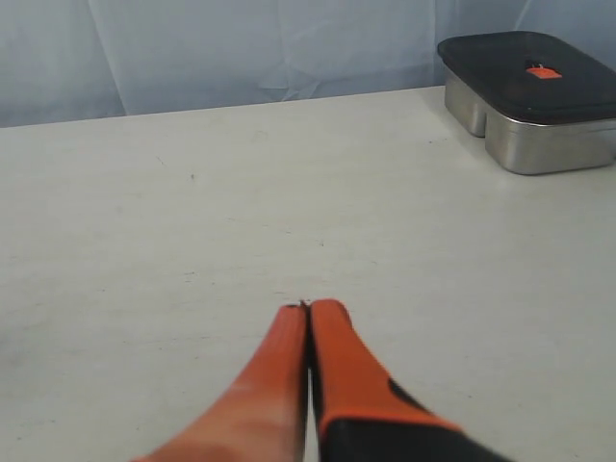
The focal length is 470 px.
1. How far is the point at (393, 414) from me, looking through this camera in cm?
Approximately 7.0 centimeters.
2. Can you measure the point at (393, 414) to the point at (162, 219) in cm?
Approximately 41.1 centimeters.
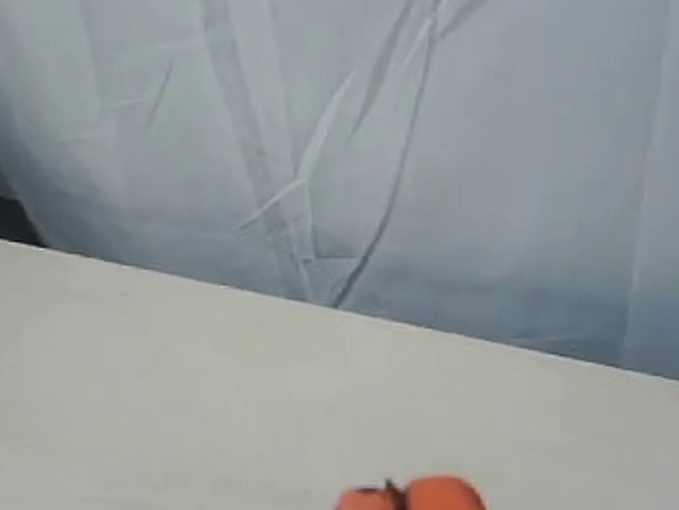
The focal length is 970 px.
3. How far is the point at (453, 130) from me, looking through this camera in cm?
Approximately 62.5 centimeters.
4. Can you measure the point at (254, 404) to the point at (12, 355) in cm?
Approximately 17.7 centimeters.
